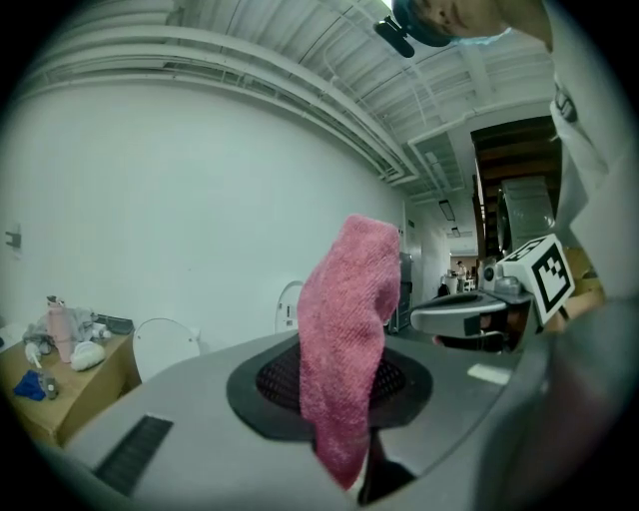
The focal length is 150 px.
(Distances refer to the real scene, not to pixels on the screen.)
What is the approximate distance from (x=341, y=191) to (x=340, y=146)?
0.662 meters

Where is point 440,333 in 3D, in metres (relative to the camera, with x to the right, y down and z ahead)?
(0.133, 0.089, 0.130)

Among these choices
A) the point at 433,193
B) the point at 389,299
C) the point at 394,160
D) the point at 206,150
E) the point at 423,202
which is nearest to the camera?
the point at 389,299

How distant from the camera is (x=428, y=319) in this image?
141 millimetres

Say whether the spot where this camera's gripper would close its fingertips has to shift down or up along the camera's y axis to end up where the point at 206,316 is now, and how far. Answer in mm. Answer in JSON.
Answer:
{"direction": "down", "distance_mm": 364}

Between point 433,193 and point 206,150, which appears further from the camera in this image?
point 433,193

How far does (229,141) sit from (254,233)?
30.86 inches

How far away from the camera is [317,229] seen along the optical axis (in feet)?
4.559

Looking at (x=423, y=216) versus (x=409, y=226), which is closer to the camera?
(x=409, y=226)

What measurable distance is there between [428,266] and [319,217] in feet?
11.490

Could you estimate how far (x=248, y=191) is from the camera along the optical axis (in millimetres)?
1024

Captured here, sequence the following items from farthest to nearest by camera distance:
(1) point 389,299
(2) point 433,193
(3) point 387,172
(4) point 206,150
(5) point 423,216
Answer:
1. (5) point 423,216
2. (2) point 433,193
3. (3) point 387,172
4. (4) point 206,150
5. (1) point 389,299

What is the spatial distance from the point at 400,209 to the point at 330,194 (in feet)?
5.596

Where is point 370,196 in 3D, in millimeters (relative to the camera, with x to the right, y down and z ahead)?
(694, -799, 1960)

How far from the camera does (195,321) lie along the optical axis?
30.04 inches

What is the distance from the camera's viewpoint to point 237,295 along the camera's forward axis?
0.950 metres

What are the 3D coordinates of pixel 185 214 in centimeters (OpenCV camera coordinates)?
(-87.4, -25.6, 76.6)

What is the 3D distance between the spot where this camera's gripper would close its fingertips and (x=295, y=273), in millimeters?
1146

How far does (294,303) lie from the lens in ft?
3.668

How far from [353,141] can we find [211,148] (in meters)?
1.543

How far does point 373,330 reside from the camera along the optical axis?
2.39 inches

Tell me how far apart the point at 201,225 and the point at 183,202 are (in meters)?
0.203

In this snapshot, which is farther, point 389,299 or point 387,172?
point 387,172

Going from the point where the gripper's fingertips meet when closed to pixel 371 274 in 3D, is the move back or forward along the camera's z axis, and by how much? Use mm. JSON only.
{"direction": "back", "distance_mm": 39}

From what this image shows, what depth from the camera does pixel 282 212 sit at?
3.897 ft

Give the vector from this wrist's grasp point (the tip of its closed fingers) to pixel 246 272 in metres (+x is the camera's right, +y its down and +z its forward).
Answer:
(-0.535, 0.084, 0.891)

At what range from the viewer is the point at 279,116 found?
3.837 ft
